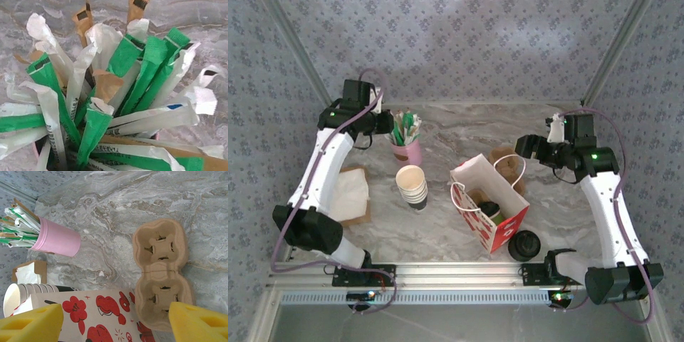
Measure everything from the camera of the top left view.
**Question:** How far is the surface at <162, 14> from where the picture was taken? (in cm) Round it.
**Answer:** 45cm

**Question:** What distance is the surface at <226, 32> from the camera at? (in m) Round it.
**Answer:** 0.46m

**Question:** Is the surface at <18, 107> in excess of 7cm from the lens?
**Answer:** Yes

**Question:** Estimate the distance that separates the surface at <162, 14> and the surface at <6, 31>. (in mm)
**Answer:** 240mm

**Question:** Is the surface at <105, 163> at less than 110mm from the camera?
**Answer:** No

